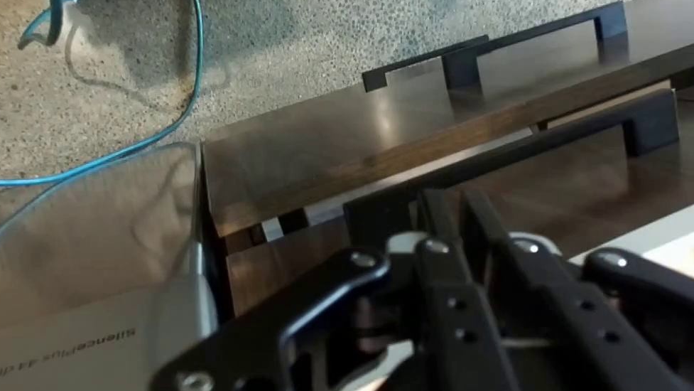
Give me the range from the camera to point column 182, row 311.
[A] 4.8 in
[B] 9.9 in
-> [B]
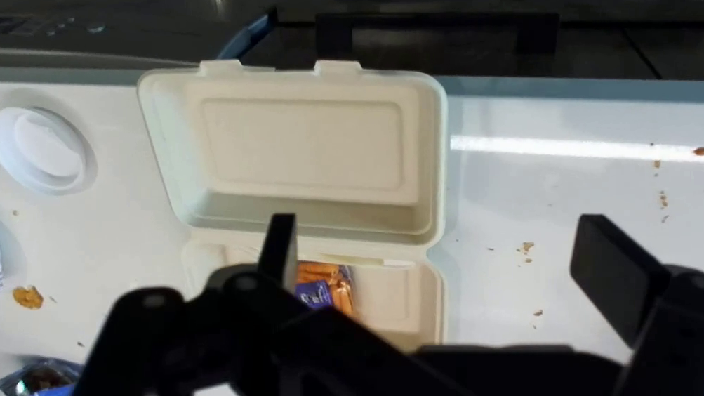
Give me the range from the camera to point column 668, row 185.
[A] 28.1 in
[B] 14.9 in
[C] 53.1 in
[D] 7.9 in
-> [B]
